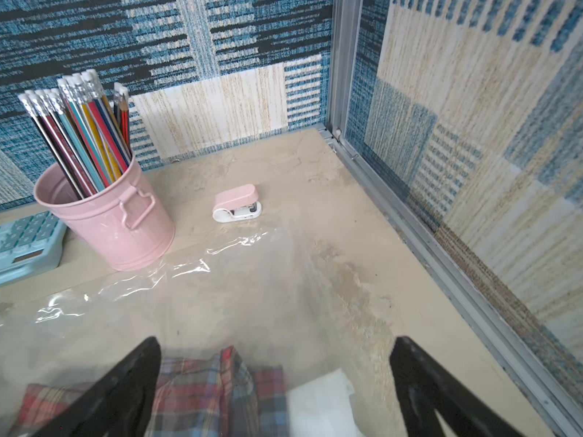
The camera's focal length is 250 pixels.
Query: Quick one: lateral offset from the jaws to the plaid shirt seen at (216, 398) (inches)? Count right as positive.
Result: -1.8
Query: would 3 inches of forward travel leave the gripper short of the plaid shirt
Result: Nope.
